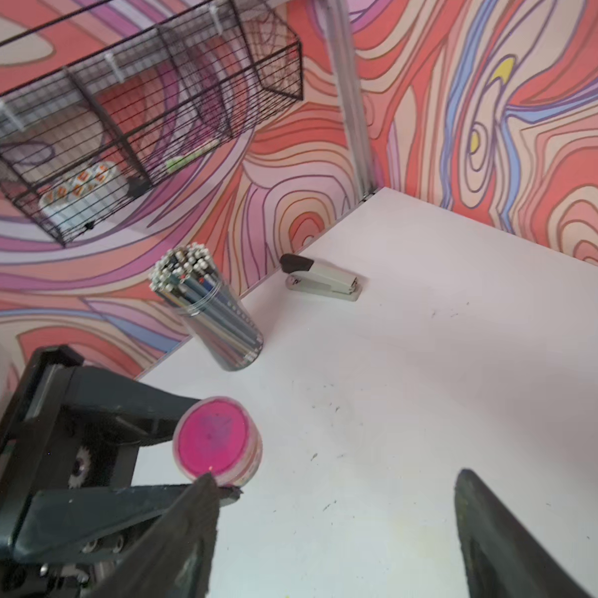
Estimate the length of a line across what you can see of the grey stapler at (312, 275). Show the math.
Actual size ~ 14.6 cm
Endpoints: (282, 269), (360, 285)
Apparent size = sqrt((360 - 282)**2 + (285 - 269)**2) = 80 px
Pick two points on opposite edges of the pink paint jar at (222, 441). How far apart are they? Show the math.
Actual size ~ 3.6 cm
Endpoints: (173, 440), (261, 442)
Apparent size = sqrt((261 - 173)**2 + (442 - 440)**2) = 88 px
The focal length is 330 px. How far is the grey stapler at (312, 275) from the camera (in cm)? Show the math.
Distance from the camera = focal length * actual size / apparent size = 330 * 14.6 / 80 = 60.2 cm
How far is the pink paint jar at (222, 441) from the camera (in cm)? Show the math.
Distance from the camera = focal length * actual size / apparent size = 330 * 3.6 / 88 = 13.5 cm
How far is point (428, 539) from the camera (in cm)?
34.1
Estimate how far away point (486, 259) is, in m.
0.563
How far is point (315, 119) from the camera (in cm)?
67.4
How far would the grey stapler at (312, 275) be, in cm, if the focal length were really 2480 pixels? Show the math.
Distance from the camera = focal length * actual size / apparent size = 2480 * 14.6 / 80 = 452.6 cm
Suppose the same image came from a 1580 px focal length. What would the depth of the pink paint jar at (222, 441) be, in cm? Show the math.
Distance from the camera = focal length * actual size / apparent size = 1580 * 3.6 / 88 = 64.6 cm
